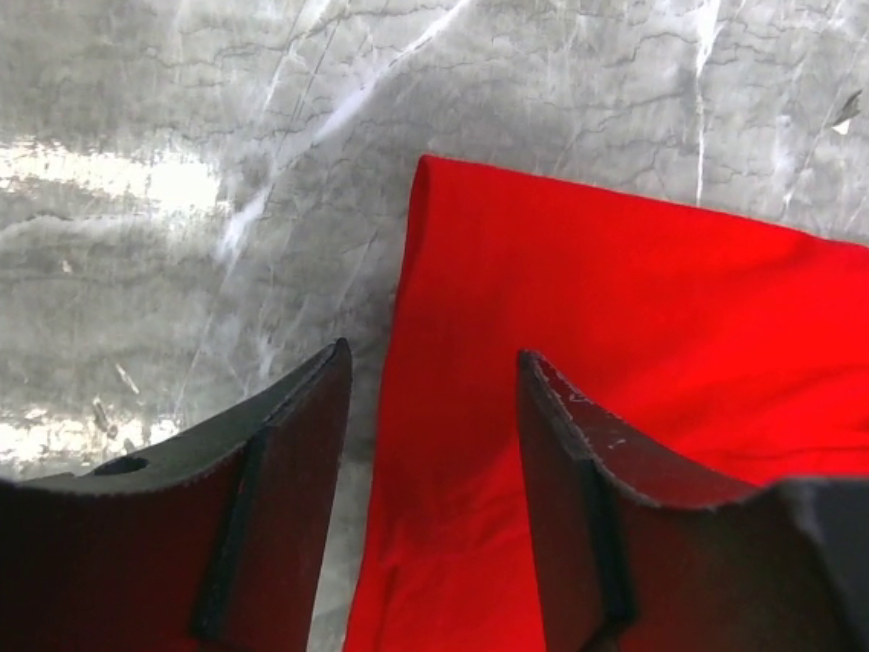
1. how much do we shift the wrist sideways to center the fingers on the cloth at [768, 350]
right: 10.6 cm
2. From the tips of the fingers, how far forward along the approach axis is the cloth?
2.6 cm
